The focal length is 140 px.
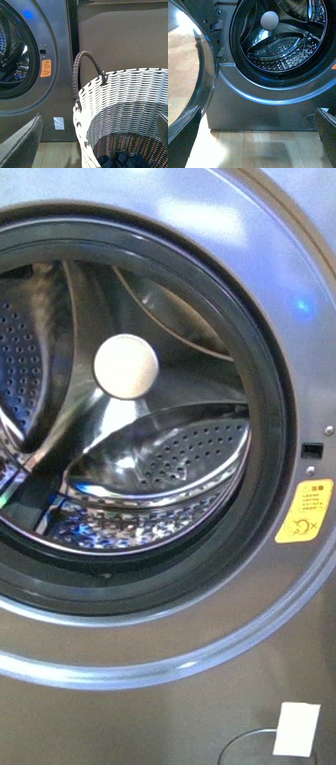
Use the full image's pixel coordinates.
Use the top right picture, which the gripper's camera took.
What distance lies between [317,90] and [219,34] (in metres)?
0.426

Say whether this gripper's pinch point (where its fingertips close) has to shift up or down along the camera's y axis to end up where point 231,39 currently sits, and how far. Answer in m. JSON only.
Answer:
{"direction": "up", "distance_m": 0.162}

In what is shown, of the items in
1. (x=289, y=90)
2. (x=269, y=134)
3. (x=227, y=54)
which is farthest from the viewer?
(x=269, y=134)

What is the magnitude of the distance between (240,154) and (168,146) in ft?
2.013

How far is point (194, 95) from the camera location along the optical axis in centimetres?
38.1

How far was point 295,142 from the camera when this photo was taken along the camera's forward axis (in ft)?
2.238

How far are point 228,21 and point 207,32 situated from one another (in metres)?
0.091

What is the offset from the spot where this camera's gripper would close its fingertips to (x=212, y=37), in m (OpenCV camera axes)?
(-0.112, -0.149, 0.278)

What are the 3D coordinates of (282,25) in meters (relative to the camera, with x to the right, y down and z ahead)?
(0.177, -0.347, 0.836)

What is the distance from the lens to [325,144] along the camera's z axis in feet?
0.295

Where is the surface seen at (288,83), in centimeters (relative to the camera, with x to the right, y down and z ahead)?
(14.5, -0.2, 56.6)

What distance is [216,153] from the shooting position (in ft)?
1.965

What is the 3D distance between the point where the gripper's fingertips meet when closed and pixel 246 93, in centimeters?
46.7

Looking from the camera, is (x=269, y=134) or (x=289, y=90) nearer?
(x=289, y=90)

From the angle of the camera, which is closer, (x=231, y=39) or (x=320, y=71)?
(x=231, y=39)

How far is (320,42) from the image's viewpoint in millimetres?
530

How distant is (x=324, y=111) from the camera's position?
0.308 ft

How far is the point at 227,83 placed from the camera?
0.530m

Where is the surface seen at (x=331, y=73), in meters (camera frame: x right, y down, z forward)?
(0.292, -0.039, 0.527)

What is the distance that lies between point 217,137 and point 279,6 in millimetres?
762

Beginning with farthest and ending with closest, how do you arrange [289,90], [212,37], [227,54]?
1. [289,90]
2. [227,54]
3. [212,37]

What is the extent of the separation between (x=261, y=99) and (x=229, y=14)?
13.31 inches

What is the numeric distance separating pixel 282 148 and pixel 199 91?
0.486 metres

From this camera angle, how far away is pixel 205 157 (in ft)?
1.894

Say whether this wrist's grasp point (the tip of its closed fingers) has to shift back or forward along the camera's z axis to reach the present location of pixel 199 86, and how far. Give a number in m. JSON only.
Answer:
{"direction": "forward", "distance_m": 0.270}

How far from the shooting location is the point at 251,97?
576mm

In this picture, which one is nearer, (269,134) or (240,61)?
(240,61)
